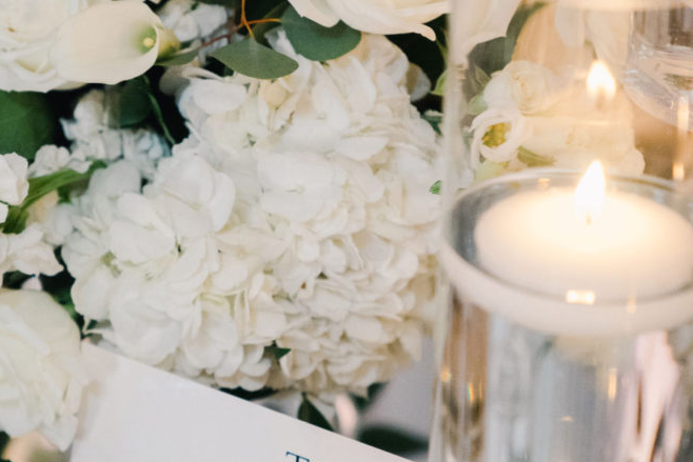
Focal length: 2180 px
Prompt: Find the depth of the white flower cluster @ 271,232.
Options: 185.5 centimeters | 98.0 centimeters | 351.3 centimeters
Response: 98.0 centimeters

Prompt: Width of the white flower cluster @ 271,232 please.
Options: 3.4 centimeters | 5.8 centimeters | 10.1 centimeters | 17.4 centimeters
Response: 17.4 centimeters

